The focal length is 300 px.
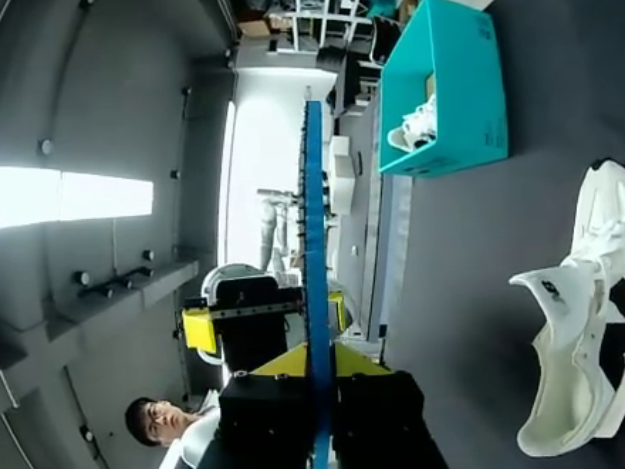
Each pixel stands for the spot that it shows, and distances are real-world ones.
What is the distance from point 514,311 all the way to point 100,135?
3729mm

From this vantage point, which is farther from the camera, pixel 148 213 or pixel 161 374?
pixel 161 374

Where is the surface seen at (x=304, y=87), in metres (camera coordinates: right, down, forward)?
(-0.147, -2.460, 4.571)

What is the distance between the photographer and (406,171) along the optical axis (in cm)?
67.2

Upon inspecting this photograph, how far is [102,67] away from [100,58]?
117 mm

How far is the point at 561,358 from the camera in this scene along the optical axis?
0.172 meters

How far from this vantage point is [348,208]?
2.166m

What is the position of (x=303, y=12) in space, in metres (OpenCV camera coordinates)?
(-0.153, -2.958, 3.170)

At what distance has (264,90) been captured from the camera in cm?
460.8

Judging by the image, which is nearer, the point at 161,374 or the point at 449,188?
the point at 449,188

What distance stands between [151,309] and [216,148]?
2790 mm

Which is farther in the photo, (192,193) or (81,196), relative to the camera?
(192,193)

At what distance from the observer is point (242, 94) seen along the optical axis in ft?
15.200

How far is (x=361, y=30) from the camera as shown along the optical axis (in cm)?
379.3

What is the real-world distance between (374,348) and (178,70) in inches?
190.55

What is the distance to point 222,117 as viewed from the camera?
4.653m

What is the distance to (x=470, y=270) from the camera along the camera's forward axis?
1.686ft
